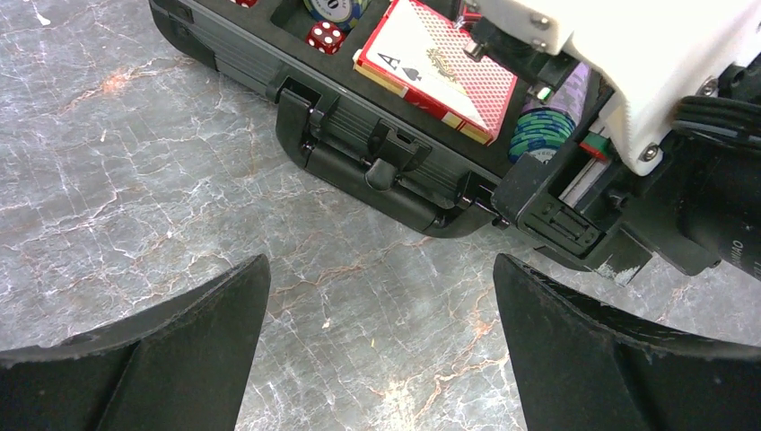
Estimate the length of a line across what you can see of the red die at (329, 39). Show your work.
Physical size ≈ 1.9 cm
Endpoints: (312, 28), (340, 46)
Size in the image = √((340 - 312)² + (46 - 28)²) = 33 px
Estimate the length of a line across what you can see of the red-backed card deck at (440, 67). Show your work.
Physical size ≈ 8.9 cm
Endpoints: (375, 28), (507, 107)
Size in the image = √((507 - 375)² + (107 - 28)²) = 154 px
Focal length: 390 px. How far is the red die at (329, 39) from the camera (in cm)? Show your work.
Distance = focal length · physical size / size in the image = 390 · 1.9 / 33 = 22.5 cm
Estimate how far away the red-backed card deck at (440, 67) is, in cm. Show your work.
Distance = focal length · physical size / size in the image = 390 · 8.9 / 154 = 22.5 cm
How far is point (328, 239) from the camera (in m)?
0.252
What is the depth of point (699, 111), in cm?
10.8
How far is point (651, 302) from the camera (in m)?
0.314
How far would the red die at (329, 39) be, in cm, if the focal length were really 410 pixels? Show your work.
Distance = focal length · physical size / size in the image = 410 · 1.9 / 33 = 23.6 cm
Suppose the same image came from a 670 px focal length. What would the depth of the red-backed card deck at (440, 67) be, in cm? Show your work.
Distance = focal length · physical size / size in the image = 670 · 8.9 / 154 = 38.7 cm
